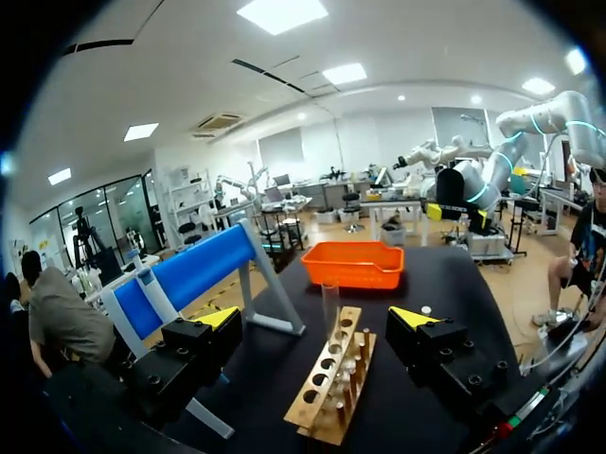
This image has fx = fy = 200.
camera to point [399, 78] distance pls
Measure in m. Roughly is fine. 2.5
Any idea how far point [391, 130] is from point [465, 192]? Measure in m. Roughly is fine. 5.0
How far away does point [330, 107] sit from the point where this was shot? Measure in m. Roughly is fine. 3.9
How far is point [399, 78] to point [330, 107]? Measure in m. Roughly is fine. 1.8
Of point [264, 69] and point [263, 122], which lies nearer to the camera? point [264, 69]
